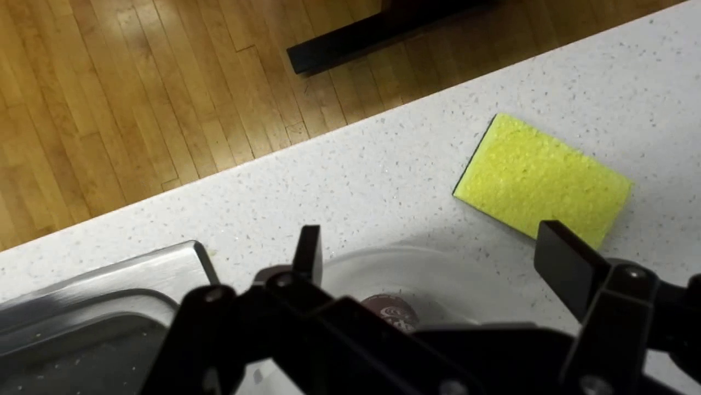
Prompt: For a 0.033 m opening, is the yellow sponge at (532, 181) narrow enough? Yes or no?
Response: no

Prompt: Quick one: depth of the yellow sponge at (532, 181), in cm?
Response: The camera is 29.7 cm from the yellow sponge at (532, 181).

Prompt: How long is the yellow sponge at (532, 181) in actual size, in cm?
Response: It measures roughly 11.4 cm.

